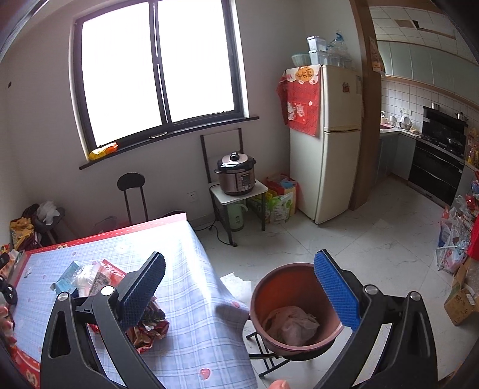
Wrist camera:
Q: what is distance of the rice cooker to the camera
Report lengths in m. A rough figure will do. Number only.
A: 1.2
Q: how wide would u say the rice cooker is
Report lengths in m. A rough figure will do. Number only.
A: 0.3
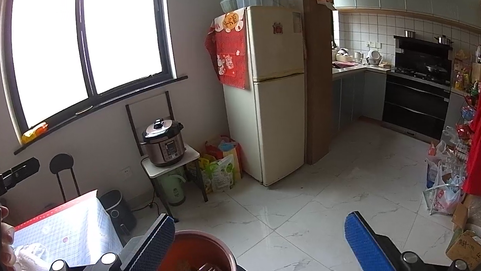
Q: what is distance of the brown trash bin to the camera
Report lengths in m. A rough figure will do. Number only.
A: 0.5
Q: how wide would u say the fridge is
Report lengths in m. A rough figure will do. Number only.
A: 0.6
